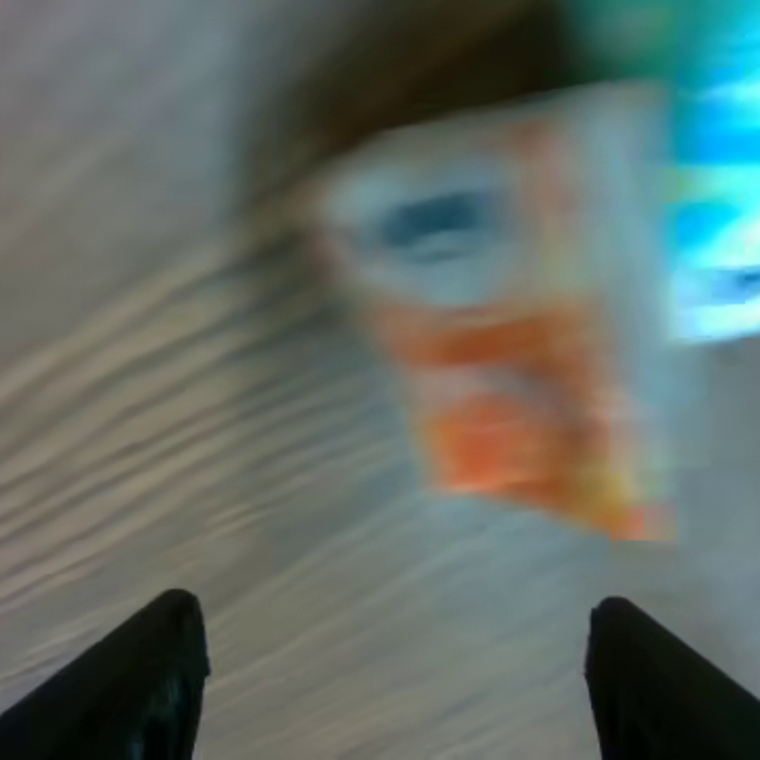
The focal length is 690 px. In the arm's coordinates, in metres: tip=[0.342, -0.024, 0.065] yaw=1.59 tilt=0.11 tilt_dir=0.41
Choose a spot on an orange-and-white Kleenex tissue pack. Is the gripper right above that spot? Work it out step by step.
Orange-and-white Kleenex tissue pack: pixel (488, 214)
Where the gripper would land: (389, 370)
Gap right in the image ≈ 0.014 m
Gap up in the image ≈ 0.048 m
Image right, in the arm's axes = (cos(yaw), sin(yaw)) = (cos(1.59), sin(1.59)) = (-0.019, 1.000)
Image up, in the arm's axes = (-sin(yaw), cos(yaw)) = (-1.000, -0.019)
Move = gap right × image right + gap up × image up = 0.014 × (-0.019, 1.000) + 0.048 × (-1.000, -0.019) = (-0.048, 0.013) m
Goal = tip + move = (0.342, -0.024) + (-0.048, 0.013) = (0.294, -0.011) m
Length of the move = √((-0.048)² + 0.013²) = 0.050 m
Lined up (within 0.02 m)? 0.050 ≥ 0.02, so no
